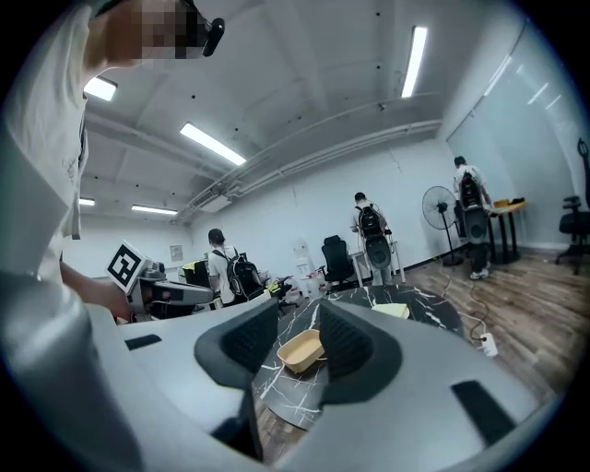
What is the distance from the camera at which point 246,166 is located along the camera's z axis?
3050mm

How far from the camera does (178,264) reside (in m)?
3.98

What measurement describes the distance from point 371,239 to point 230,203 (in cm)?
364.2

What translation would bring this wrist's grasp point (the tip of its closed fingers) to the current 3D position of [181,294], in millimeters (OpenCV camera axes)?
(-182, 46, 73)

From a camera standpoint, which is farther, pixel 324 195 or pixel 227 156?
pixel 324 195

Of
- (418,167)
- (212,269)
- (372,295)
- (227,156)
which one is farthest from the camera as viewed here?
(418,167)

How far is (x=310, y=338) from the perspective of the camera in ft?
1.48

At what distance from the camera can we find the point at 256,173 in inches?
134.45

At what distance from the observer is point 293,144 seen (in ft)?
9.71

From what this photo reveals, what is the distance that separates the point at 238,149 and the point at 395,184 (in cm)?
355.9

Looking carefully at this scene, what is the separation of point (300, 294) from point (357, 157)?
3.33 meters

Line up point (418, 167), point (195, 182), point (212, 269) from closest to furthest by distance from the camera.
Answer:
1. point (212, 269)
2. point (418, 167)
3. point (195, 182)

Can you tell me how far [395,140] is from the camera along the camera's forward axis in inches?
94.50

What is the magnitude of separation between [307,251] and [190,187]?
363.1 centimetres

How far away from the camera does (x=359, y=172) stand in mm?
2700

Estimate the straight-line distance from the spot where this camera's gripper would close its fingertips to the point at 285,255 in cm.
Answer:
318.8

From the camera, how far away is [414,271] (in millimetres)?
2142

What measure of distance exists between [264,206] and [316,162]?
1681 millimetres

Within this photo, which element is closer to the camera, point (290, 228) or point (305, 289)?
point (305, 289)

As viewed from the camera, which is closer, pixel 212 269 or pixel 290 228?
pixel 212 269

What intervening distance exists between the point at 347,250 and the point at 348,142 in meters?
2.09

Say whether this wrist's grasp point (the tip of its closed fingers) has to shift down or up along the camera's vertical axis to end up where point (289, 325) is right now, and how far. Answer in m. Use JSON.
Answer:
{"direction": "down", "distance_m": 0.396}

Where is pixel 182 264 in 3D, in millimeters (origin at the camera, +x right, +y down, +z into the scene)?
(-4087, 1060, 4111)

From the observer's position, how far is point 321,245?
2971 mm

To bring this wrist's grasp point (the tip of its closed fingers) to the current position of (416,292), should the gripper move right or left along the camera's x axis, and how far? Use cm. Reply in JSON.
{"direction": "right", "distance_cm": 55.5}

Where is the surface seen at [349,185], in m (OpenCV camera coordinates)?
(1.143, -1.043, 2.779)

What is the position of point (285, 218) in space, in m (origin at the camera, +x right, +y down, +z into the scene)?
(-0.262, -0.393, 3.287)
